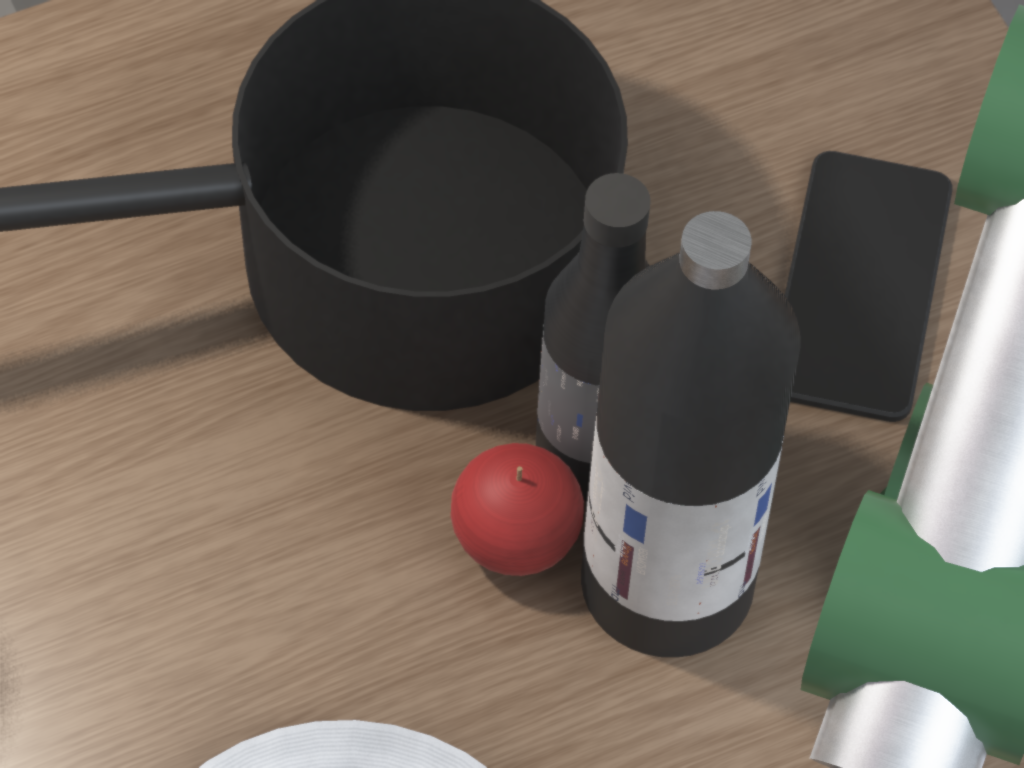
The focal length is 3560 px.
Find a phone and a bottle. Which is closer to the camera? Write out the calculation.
Phone: at (865, 282), depth ≈ 188.5 cm
Bottle: at (687, 443), depth ≈ 159.5 cm
Depths: 159.5 < 188.5
Closer to the camera: bottle
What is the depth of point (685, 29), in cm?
197.8
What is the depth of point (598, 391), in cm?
172.7
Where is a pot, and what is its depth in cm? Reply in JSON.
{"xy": [397, 190], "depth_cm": 191.1}
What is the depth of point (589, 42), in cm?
182.8
